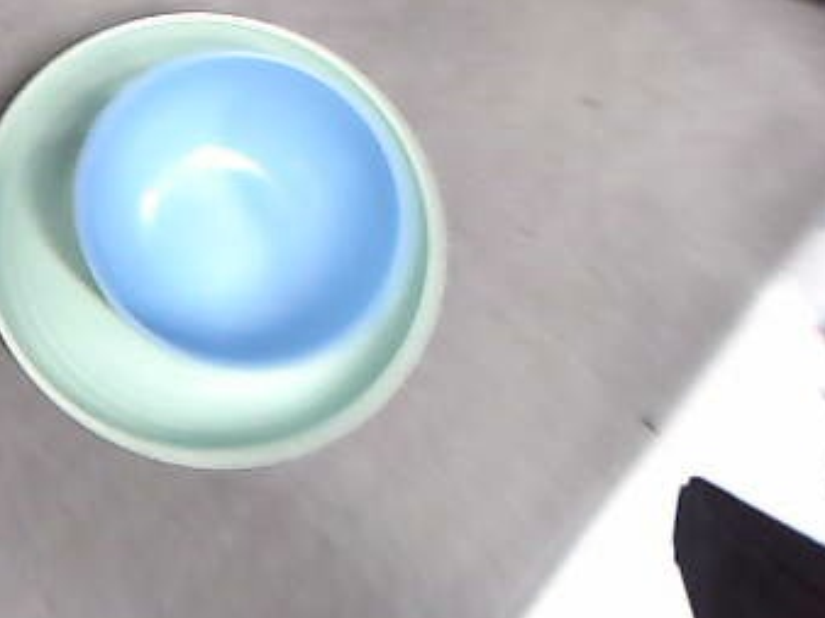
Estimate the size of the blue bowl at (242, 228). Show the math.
True span ≈ 13.3 cm
Opposite edges: (76, 207), (401, 207)
Apparent span = 401 - 76 = 325 px
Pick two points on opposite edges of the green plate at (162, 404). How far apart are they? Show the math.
True span ≈ 20.1 cm
Opposite edges: (207, 15), (207, 465)
Apparent span = 465 - 15 = 450 px
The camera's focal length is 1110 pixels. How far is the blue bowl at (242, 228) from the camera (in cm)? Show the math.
Distance from the camera = focal length * true span / apparent span = 1110 * 13.3 / 325 = 45.4 cm
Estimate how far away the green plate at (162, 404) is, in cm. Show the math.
Distance from the camera = focal length * true span / apparent span = 1110 * 20.1 / 450 = 49.6 cm
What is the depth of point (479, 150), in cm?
54.0
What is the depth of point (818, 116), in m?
0.591
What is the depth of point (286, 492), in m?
0.471
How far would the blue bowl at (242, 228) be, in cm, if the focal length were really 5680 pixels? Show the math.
Distance from the camera = focal length * true span / apparent span = 5680 * 13.3 / 325 = 232.4 cm
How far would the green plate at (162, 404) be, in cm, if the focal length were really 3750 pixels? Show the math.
Distance from the camera = focal length * true span / apparent span = 3750 * 20.1 / 450 = 167.5 cm
